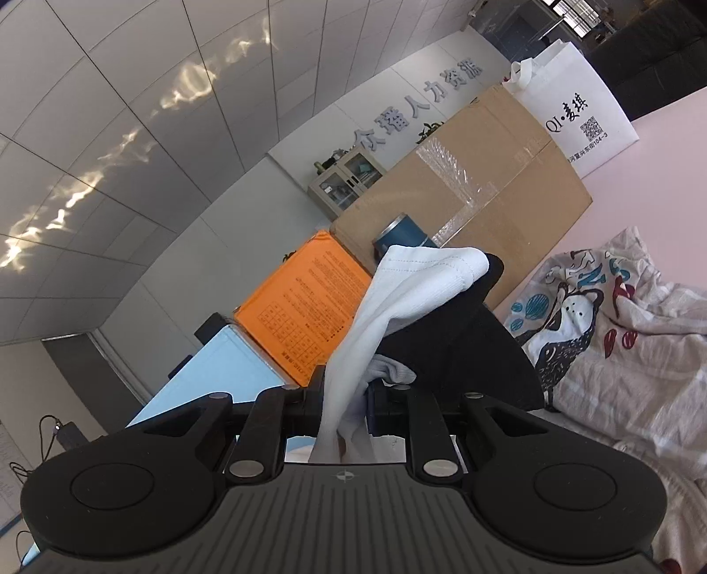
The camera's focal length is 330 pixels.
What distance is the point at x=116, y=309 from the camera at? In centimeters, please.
362.0 centimeters
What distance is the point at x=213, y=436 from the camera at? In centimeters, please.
6.8 centimeters
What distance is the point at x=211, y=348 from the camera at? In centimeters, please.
41.9 centimeters
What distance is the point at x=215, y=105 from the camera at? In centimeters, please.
228.6 centimeters
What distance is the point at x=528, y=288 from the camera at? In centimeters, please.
39.9 centimeters
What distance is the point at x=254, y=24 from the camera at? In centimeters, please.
170.4 centimeters
